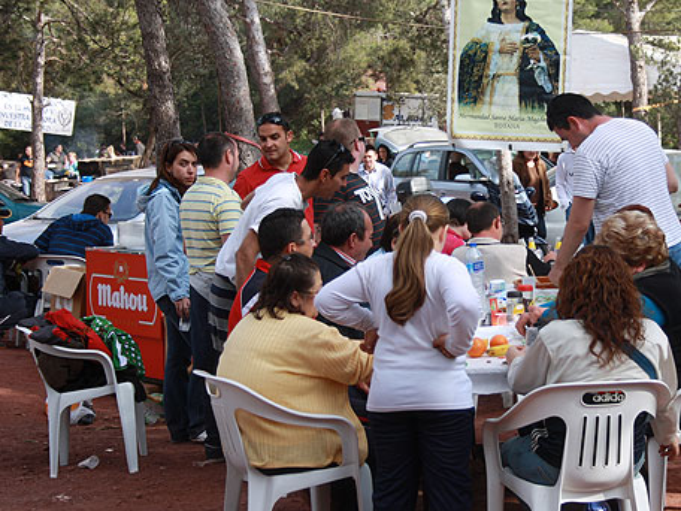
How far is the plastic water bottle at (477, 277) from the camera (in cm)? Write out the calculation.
Endpoints: (467, 242), (486, 317)
Physical size ≈ 41.6 cm
Size in the image = sqrt((486 - 467)^2 + (317 - 242)^2) = 77 px
Focal length ≈ 1040 px
Distance = focal length * physical size / size in the image = 1040 * 41.6 / 77 = 561.9 cm
